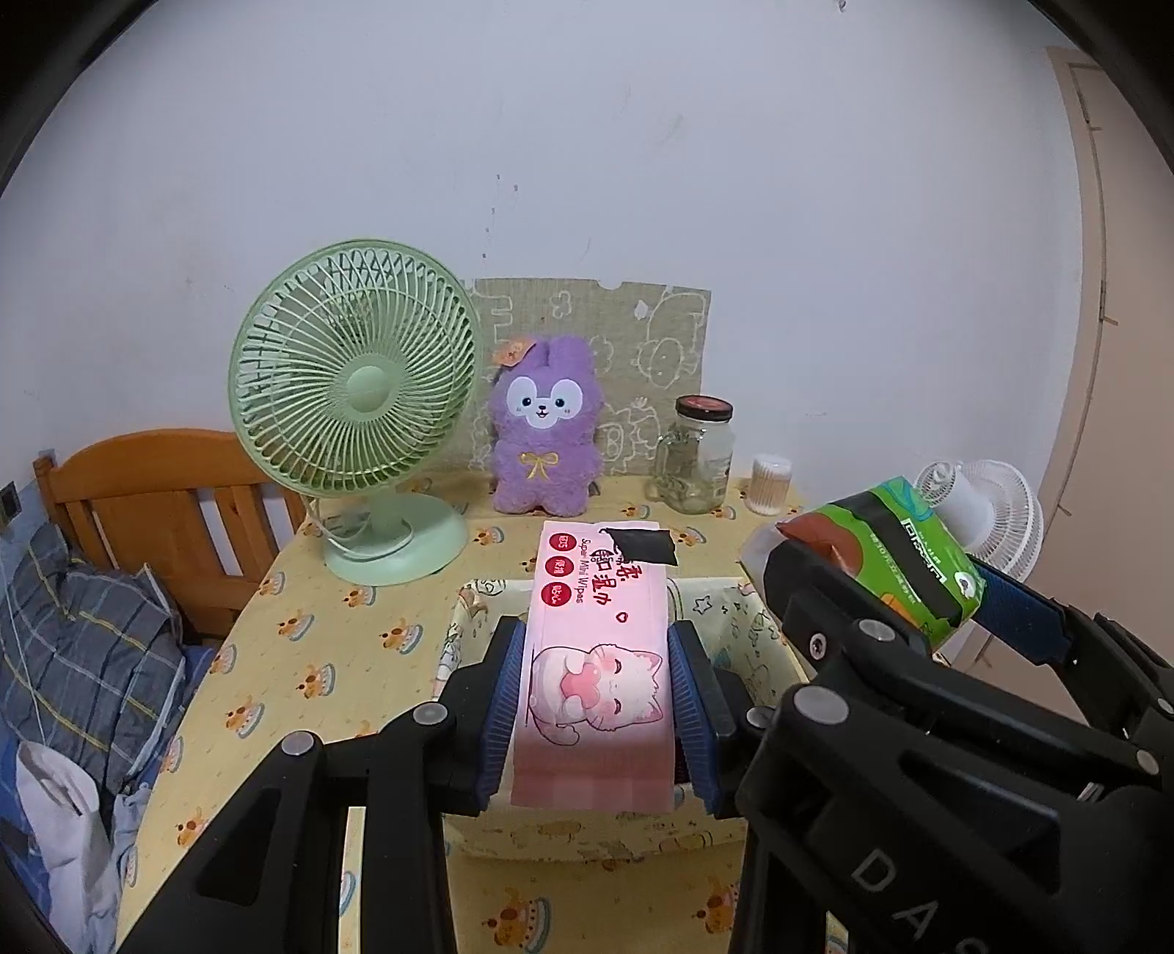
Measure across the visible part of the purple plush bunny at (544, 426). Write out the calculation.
Actual size ~ 12.2 cm
Opposite edges: (495, 426), (595, 426)
Size in the image = 595 - 495 = 100 px
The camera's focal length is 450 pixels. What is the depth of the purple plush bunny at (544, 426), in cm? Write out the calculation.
Depth = focal length * actual size / size in the image = 450 * 12.2 / 100 = 54.9 cm
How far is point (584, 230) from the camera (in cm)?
49.6
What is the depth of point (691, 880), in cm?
19.5
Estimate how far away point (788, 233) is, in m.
0.510
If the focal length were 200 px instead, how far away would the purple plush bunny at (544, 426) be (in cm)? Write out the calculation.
Depth = focal length * actual size / size in the image = 200 * 12.2 / 100 = 24.4 cm
